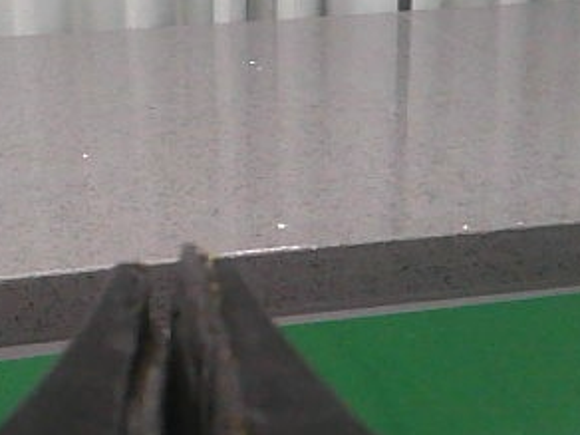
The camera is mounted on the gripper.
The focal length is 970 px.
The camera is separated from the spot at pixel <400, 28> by 115 centimetres.
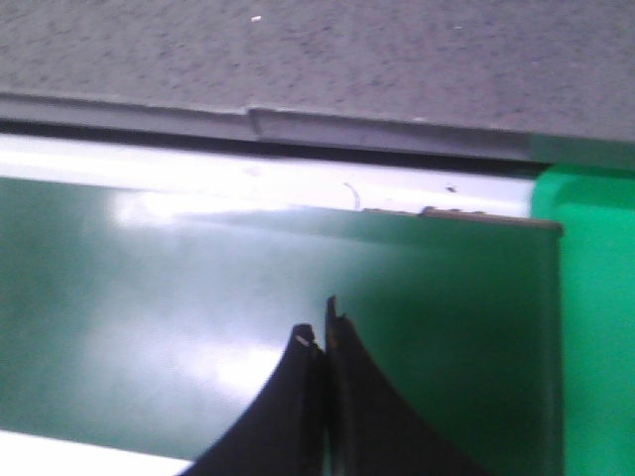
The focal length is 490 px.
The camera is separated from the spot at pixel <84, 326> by 28 centimetres.
